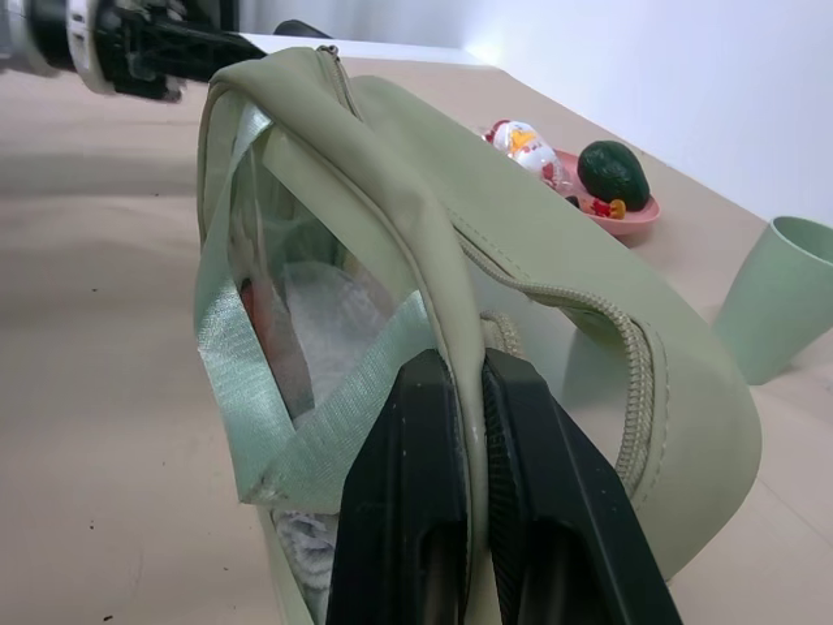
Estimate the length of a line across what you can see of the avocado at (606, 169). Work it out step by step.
True span ≈ 7.9 cm
Endpoints: (578, 158), (648, 186)
Apparent span = √((648 - 578)² + (186 - 158)²) = 75 px
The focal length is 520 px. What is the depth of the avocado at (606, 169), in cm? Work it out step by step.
Depth = focal length · true span / apparent span = 520 · 7.9 / 75 = 54.8 cm
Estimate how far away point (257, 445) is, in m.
0.148
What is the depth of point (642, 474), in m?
0.082
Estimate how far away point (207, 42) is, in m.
0.296
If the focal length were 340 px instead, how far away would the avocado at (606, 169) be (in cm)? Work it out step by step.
Depth = focal length · true span / apparent span = 340 · 7.9 / 75 = 35.8 cm
